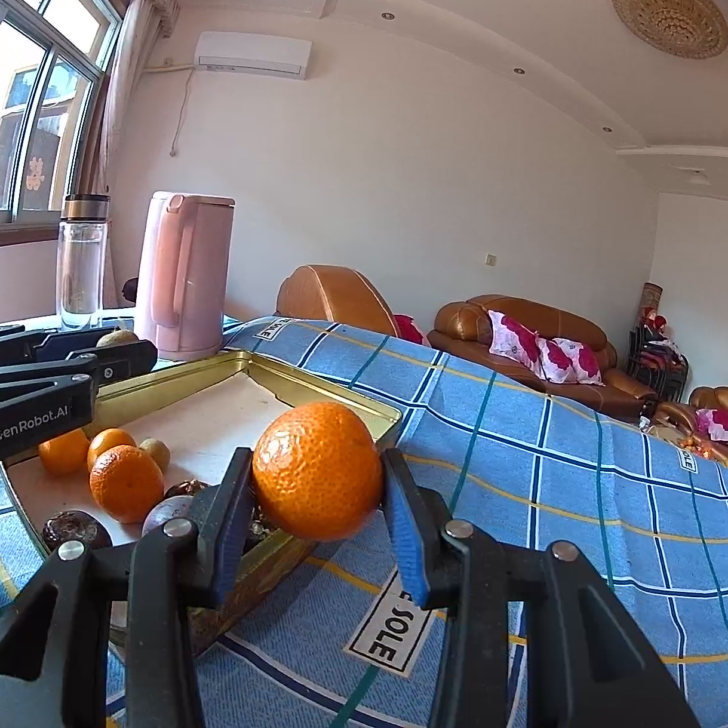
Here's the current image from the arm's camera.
### The blue checked cloth located at column 544, row 473 stays put; if you carried the tray located at column 212, row 405 there, would you move it right or left across the image?
A) right
B) left
A)

### Is the blue checked cloth located at column 544, row 473 closer to the camera than the fruit located at column 315, row 467? Select closer if so, farther if not.
A) closer
B) farther
B)

### Which way does the tray located at column 212, row 405 need to move relative to the camera to reach the fruit located at column 315, row 467, farther or closer?
A) closer
B) farther
A)

### Is the fruit located at column 315, row 467 more than 7 cm wide from edge to edge?
A) Yes
B) No
B)

